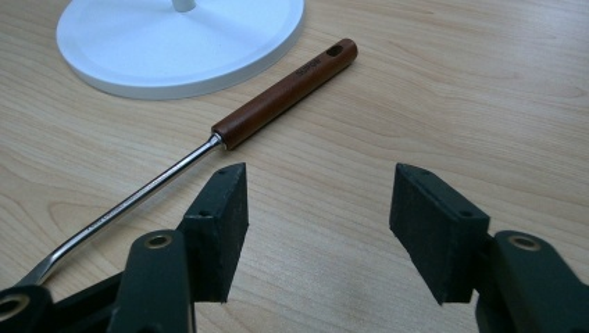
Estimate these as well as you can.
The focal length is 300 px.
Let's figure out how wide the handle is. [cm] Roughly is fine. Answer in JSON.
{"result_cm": 2}

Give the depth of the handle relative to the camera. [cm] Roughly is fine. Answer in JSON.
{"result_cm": 19}

